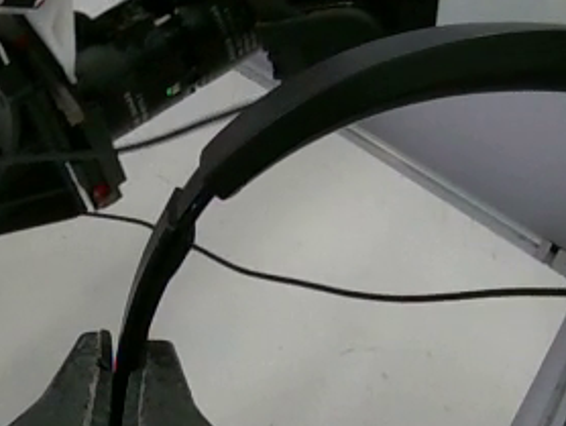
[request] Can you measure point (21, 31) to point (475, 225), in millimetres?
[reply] approx. 583 mm
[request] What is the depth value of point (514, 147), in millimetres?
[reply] approx. 852 mm
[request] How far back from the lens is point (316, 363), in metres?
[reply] approx. 0.660 m
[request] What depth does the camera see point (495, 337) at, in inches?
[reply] approx. 29.1 in
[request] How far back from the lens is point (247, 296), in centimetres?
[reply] approx. 68.3 cm
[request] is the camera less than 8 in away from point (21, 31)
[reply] nope
